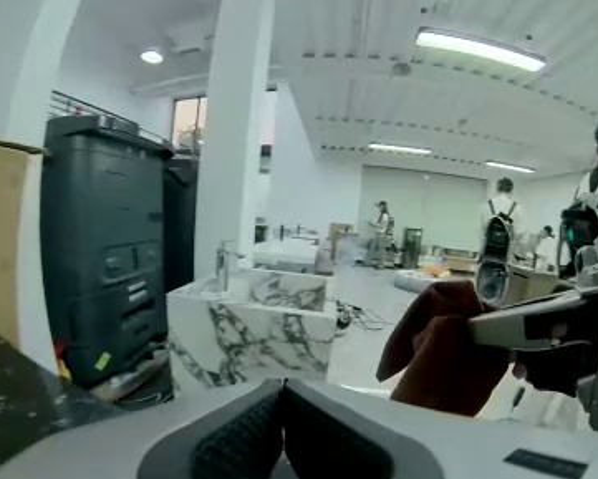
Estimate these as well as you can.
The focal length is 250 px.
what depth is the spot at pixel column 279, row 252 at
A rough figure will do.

Around 170 cm.

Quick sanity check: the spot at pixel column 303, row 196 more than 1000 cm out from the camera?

No

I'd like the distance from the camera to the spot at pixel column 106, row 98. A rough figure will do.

I'd estimate 456 cm.

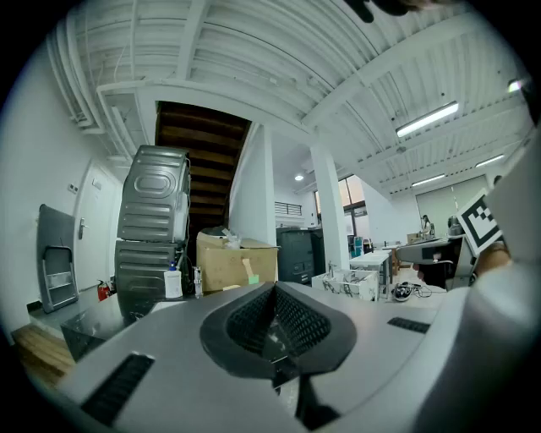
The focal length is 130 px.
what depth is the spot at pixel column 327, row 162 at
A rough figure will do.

Around 169 cm.

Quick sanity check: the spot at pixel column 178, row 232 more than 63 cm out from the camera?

Yes

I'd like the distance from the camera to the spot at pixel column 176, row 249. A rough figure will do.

I'd estimate 85 cm.

